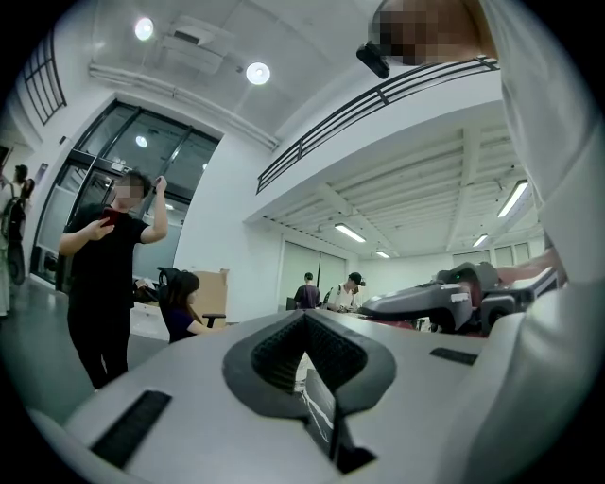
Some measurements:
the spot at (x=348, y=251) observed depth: 5883 millimetres.
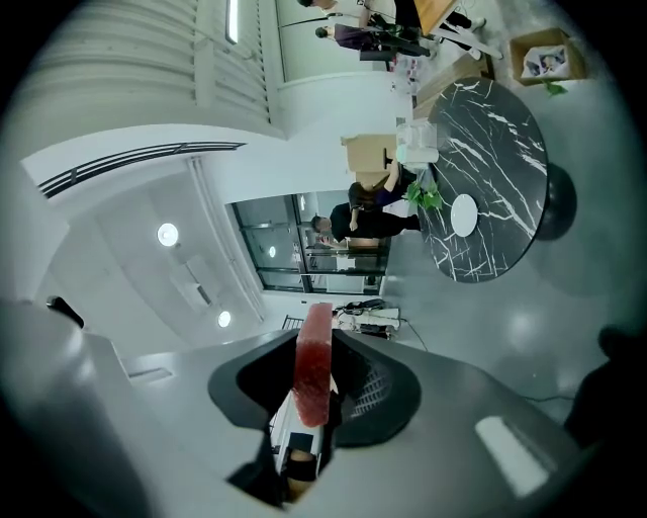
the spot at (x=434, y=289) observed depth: 1619 millimetres.
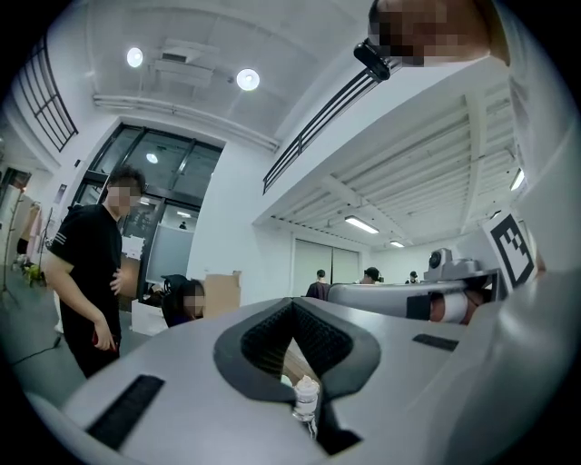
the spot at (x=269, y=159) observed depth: 3740 millimetres.
